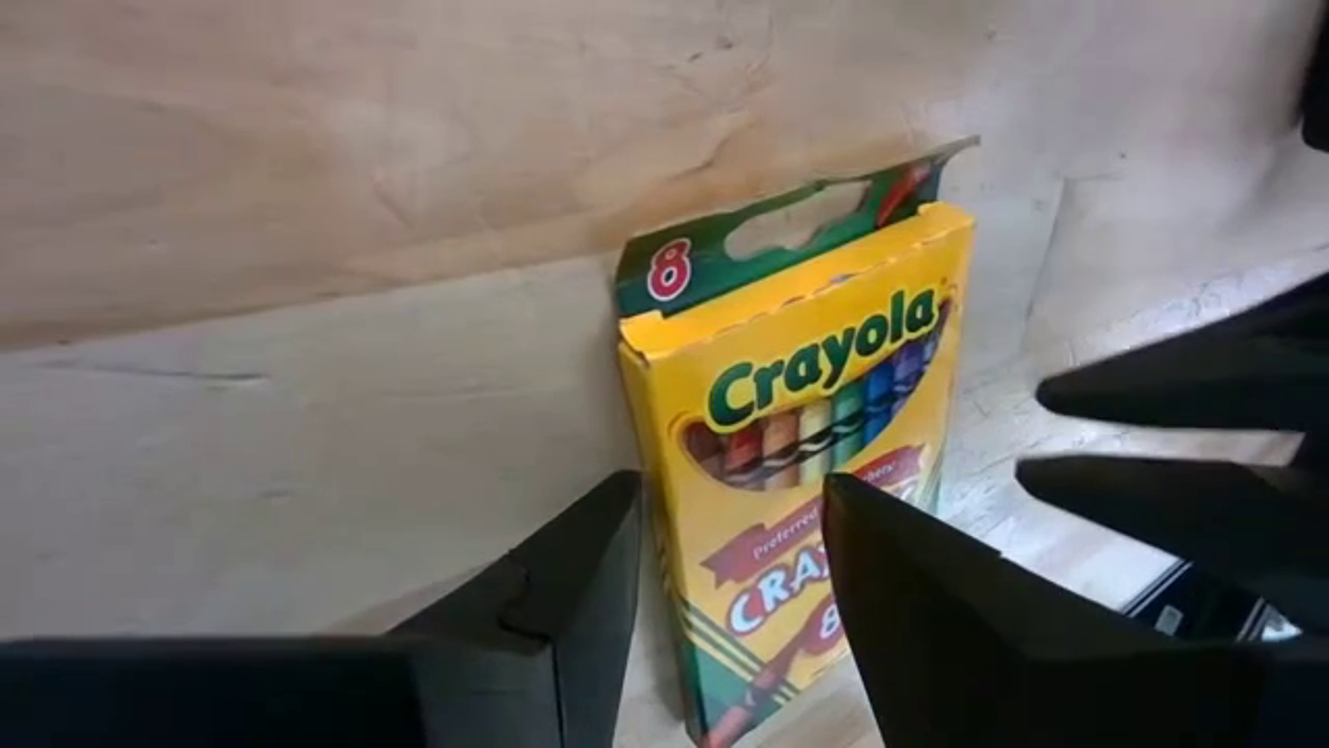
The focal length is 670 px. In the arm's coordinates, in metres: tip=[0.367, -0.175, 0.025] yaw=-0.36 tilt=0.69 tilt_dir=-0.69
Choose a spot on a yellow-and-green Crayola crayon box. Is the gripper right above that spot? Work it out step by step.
Yellow-and-green Crayola crayon box: pixel (808, 416)
Spot straight below the gripper: (729, 494)
Offset right in the image ≈ 0.017 m
Offset up in the image ≈ 0.009 m
Image right, in the arm's axes = (cos(yaw), sin(yaw)) = (cos(-0.36), sin(-0.36)) = (0.936, -0.352)
Image up, in the arm's axes = (-sin(yaw), cos(yaw)) = (0.352, 0.936)
Move = offset right × image right + offset up × image up = 0.017 × (0.936, -0.352) + 0.009 × (0.352, 0.936) = (0.019, 0.002) m
Target = tip + move = (0.367, -0.175) + (0.019, 0.002) = (0.386, -0.173) m
Distance to move = √(0.019² + 0.002²) = 0.019 m
Lined up (within 0.02 m)? 0.019 < 0.02, so yes
